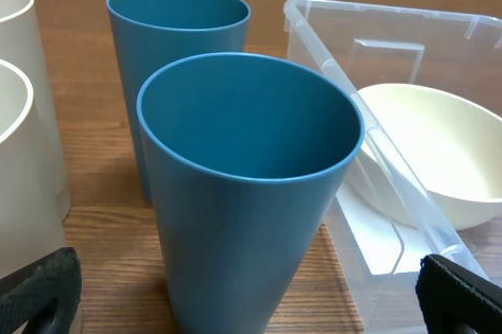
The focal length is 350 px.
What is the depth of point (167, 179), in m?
0.13
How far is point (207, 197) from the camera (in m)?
0.12
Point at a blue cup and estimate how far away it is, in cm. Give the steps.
Pixel: (252, 125)
Opposite edges: (238, 53), (281, 297)
Span in pixels = sqrt((281 - 238)**2 + (297 - 53)**2) = 248 px
Actual span ~ 12.8 cm
Distance = focal length * actual span / span in pixels = 350 * 12.8 / 248 = 18.1 cm
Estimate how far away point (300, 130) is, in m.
0.19
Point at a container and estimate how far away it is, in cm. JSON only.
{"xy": [466, 54], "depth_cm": 42.9}
